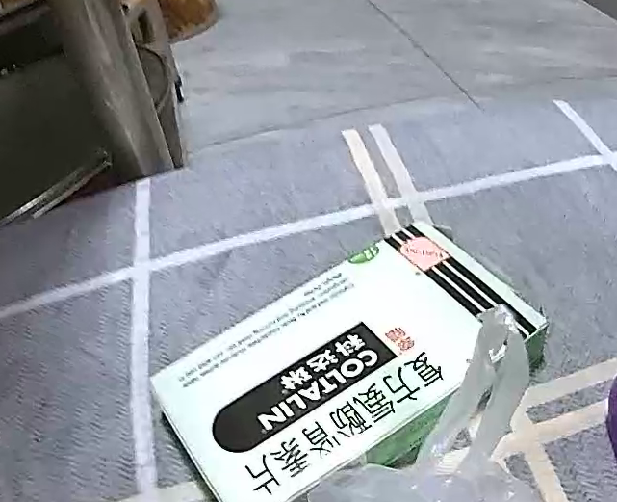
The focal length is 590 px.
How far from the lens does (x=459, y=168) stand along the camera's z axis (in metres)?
0.294

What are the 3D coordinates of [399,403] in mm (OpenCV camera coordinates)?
(29, 47, 180)

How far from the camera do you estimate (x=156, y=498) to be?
18.4cm

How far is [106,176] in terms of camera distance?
358mm

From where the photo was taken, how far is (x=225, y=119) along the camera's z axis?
0.833 m

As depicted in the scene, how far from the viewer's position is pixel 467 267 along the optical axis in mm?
220

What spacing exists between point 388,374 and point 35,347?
15.9 centimetres

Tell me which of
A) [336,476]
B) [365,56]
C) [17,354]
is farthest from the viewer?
[365,56]

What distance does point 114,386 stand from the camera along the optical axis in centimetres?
22.2

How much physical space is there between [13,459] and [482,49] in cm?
92.4

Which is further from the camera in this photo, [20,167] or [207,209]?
[20,167]

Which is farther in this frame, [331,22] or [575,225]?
[331,22]

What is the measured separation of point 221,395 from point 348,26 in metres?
0.974

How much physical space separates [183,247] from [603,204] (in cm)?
20.1

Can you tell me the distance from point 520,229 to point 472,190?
35mm

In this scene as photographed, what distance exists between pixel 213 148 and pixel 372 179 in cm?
51.8

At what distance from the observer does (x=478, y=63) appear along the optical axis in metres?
0.885

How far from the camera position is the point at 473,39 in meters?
0.955

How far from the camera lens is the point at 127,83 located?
0.317 metres

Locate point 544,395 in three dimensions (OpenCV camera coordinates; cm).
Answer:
(8.4, 4.9, 19.4)

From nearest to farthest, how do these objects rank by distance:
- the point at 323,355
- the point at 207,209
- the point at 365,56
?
the point at 323,355, the point at 207,209, the point at 365,56

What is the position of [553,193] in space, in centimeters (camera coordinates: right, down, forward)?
(11.8, -3.2, 27.4)

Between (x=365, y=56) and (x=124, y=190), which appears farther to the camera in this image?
(x=365, y=56)
